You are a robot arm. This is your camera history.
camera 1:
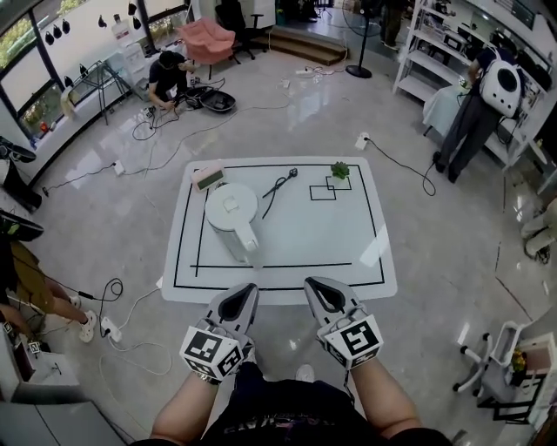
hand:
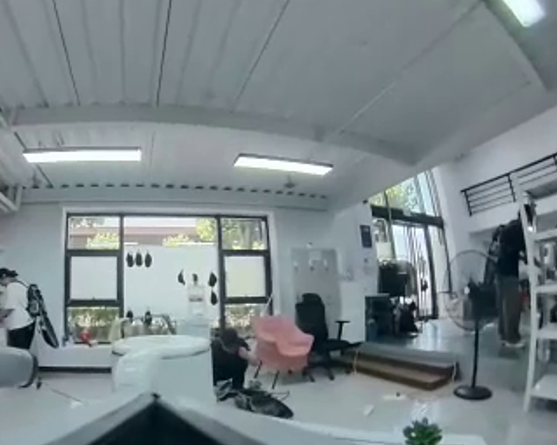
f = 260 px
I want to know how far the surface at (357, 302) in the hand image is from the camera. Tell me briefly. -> I'd estimate 4.63 meters.
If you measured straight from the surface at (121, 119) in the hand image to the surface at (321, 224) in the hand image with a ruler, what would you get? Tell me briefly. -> Somewhere around 3.96 meters.
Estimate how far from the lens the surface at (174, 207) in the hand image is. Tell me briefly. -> The surface at (174, 207) in the hand image sits about 4.09 meters away.
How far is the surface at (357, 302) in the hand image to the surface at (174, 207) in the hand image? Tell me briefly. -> roughly 3.47 meters
